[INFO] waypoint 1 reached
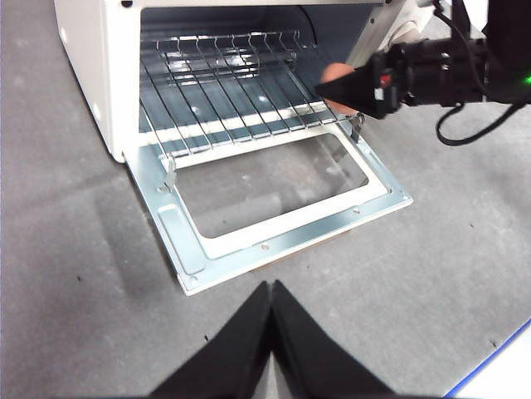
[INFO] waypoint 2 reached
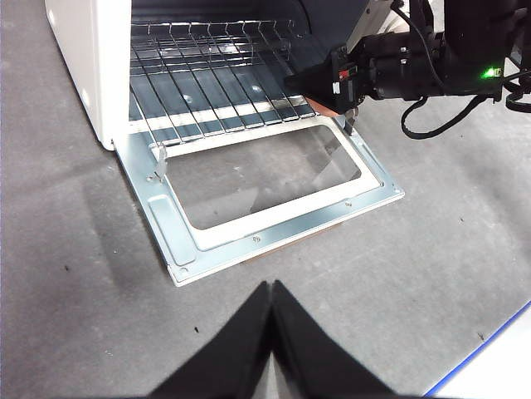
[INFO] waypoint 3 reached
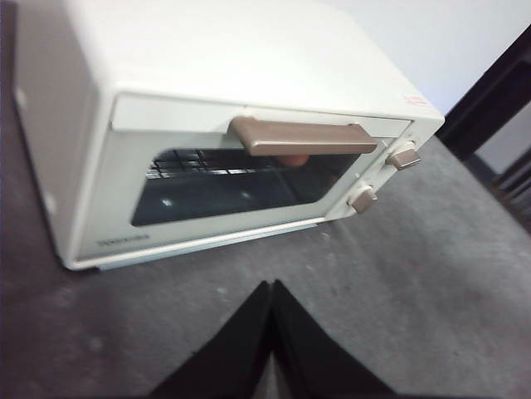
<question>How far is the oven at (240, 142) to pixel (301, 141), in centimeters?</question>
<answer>Just about 4.4 cm.</answer>
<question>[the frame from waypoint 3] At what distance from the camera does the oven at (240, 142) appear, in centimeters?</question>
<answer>I'd say 24.4 cm.</answer>
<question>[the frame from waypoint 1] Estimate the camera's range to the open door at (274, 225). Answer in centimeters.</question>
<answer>It's about 37.8 cm away.</answer>
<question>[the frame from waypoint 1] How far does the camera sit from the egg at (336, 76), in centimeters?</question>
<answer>Roughly 40.7 cm from the viewpoint.</answer>
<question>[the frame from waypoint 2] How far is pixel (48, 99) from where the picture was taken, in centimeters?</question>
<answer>41.4 cm.</answer>
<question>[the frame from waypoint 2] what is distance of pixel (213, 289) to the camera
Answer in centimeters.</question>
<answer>35.9 cm or so.</answer>
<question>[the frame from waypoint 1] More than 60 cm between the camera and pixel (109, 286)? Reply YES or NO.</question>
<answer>NO</answer>
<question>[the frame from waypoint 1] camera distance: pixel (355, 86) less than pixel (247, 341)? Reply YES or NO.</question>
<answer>NO</answer>
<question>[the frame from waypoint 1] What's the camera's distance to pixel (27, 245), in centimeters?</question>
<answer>Depth: 33.5 cm.</answer>
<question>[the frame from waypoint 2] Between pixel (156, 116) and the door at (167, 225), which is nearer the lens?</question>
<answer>The nearer one is the door at (167, 225).</answer>
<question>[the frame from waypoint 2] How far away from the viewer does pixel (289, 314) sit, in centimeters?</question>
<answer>9.4 cm, roughly.</answer>
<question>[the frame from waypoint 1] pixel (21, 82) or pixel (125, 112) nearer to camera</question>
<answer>It's pixel (125, 112).</answer>
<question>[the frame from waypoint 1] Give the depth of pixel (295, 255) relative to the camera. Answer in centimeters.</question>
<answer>Its depth is about 41.4 cm.</answer>
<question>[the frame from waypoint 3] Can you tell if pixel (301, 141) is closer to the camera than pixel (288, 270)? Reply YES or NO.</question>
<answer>YES</answer>
